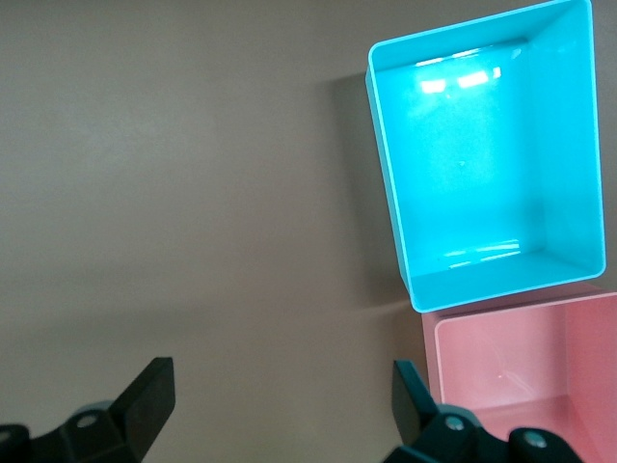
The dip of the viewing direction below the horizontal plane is 79°.
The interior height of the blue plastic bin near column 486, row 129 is 9.9 centimeters.
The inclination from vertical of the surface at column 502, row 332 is 89°.
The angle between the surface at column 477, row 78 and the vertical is 90°.
